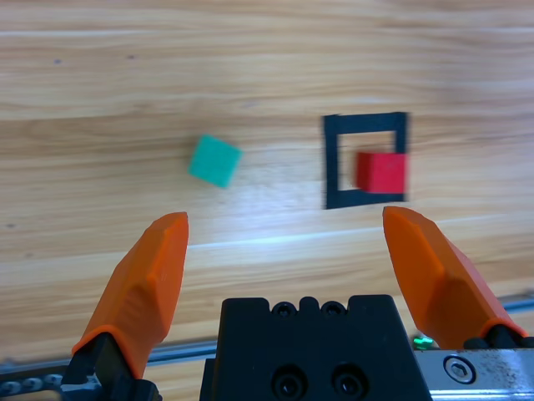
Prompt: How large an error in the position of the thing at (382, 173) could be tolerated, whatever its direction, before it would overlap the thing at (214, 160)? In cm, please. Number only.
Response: 12.8

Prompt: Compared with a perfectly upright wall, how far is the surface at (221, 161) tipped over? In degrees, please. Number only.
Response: 89

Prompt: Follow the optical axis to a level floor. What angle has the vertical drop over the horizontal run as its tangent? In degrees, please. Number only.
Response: 77

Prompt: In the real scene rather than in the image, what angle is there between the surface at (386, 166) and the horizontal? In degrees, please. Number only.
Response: 1

